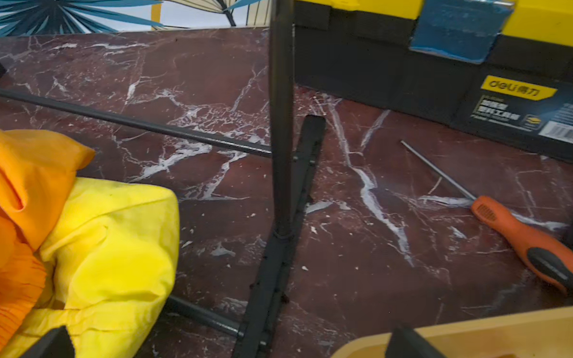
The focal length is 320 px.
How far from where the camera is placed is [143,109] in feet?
1.482

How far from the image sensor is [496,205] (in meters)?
0.351

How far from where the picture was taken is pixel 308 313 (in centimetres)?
30.9

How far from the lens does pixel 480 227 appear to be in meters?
0.363

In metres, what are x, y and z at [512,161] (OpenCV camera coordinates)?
(0.242, -0.020, 0.408)

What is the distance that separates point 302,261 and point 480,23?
25.8 cm

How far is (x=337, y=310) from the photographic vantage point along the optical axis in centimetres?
31.2

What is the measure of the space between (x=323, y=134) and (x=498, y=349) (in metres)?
0.238

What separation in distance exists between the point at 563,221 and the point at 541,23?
0.589 feet

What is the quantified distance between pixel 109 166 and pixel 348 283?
31.5 cm

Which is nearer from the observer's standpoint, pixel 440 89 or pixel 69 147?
pixel 69 147

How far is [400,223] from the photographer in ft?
1.188

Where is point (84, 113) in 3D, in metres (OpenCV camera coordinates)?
(-0.296, -0.089, 0.424)

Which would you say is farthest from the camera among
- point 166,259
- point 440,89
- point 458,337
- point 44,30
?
point 44,30

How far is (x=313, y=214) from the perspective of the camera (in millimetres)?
364

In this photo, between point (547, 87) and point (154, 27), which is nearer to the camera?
point (547, 87)

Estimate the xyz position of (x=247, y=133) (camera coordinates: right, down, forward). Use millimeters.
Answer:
(-54, -57, 428)

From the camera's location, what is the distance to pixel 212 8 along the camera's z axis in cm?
57.6

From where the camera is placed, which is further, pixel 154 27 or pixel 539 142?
pixel 154 27

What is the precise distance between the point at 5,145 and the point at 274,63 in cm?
21.1

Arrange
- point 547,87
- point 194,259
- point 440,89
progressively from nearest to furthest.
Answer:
point 194,259, point 547,87, point 440,89

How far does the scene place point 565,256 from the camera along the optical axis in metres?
0.316

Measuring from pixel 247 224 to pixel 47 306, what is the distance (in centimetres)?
19.9
